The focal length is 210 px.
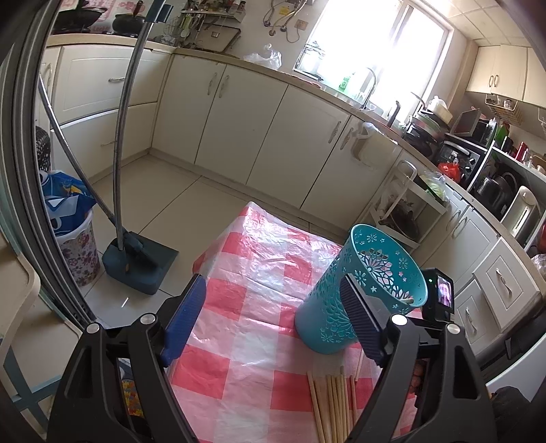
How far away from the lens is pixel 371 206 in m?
1.20

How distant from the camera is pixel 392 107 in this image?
1.31 metres

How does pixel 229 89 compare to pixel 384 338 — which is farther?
pixel 229 89

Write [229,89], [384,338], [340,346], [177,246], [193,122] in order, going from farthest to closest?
[193,122] > [229,89] > [177,246] > [340,346] > [384,338]

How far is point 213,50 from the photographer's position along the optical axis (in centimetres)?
114.3

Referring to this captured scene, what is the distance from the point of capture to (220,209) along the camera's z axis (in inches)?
45.30

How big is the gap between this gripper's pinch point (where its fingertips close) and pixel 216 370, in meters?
0.16

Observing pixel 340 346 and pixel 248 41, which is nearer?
pixel 340 346

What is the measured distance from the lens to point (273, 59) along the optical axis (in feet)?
3.33

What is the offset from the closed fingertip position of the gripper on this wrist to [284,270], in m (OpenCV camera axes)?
(0.022, 0.050, 0.231)

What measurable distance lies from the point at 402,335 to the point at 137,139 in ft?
4.75

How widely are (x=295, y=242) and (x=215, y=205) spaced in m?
0.82

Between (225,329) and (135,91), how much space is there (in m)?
1.22

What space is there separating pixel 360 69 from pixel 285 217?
136.6 cm

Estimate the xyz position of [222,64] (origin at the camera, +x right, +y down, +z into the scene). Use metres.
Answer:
(-0.273, -0.876, 0.906)

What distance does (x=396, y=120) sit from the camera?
1.39 m

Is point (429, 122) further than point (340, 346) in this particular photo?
Yes

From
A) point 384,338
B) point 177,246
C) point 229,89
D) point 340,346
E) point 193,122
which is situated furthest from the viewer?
point 193,122

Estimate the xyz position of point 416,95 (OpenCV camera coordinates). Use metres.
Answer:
(1.164, -1.016, 1.157)

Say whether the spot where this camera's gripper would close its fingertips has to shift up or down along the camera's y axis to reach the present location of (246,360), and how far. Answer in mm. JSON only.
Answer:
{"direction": "down", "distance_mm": 132}

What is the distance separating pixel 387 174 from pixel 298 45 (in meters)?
1.19

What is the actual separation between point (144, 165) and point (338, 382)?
146.1cm

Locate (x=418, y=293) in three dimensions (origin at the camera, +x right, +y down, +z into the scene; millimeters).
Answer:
(186, 92, 208)

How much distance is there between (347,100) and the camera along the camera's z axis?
1385mm

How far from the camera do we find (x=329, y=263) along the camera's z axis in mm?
429

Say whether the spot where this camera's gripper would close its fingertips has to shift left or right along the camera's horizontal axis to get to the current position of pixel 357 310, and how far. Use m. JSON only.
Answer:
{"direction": "right", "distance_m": 0.042}

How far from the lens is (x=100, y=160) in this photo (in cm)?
79.9
